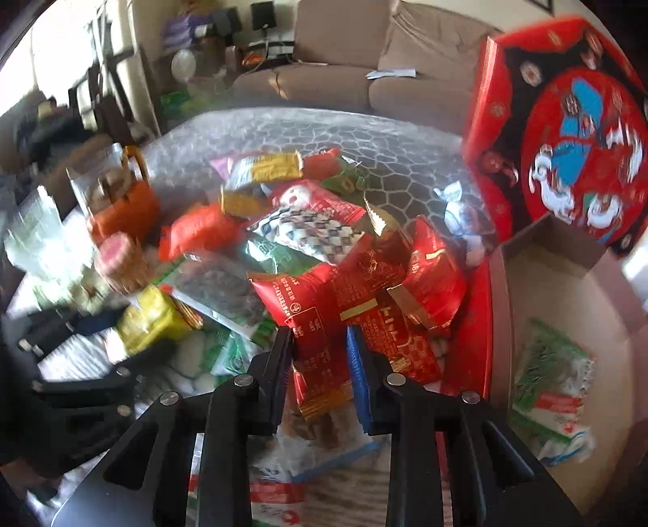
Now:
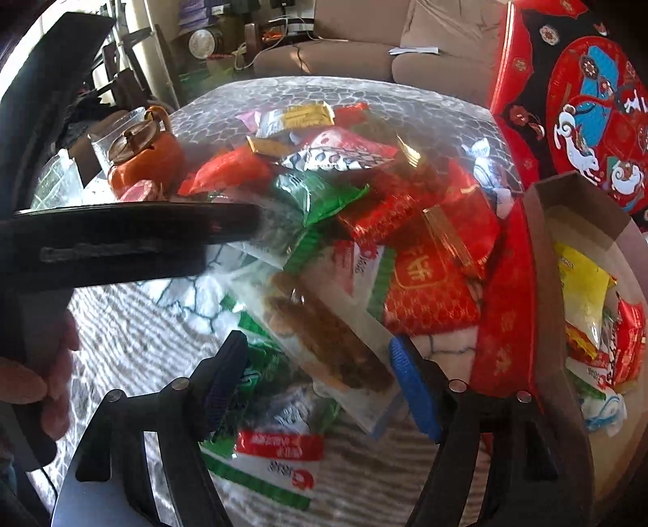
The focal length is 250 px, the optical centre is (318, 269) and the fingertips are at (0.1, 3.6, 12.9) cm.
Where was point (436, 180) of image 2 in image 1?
[402, 243]
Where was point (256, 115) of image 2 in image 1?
[228, 163]
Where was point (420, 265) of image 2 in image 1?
[385, 330]
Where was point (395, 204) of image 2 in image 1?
[360, 277]
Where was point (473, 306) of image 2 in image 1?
[435, 365]
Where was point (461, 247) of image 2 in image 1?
[424, 316]
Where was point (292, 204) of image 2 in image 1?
[260, 272]
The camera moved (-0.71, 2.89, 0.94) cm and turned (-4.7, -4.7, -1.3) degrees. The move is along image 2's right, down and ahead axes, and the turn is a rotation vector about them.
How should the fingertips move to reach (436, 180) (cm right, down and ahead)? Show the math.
In image 1: (402, 243)
Lens distortion: too large to triangulate
Depth by eye ≈ 13.7 cm
Right of the camera ≈ 7.4 cm
Down from the camera ≈ -5.5 cm
From the fingertips = (right, down, depth) - fingertips = (7.4, -5.5, 13.7) - (0.1, 3.6, 12.9) = (7.3, -9.1, 0.8) cm
Between the fingers? no
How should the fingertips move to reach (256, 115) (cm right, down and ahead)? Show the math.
In image 1: (228, 163)
Lens distortion: too large to triangulate
Depth by eye ≈ 22.2 cm
Right of the camera ≈ -6.6 cm
Down from the camera ≈ -16.2 cm
From the fingertips = (right, down, depth) - fingertips = (-6.6, -16.2, 22.2) - (0.1, 3.6, 12.9) = (-6.7, -19.8, 9.3) cm
Between the fingers? no
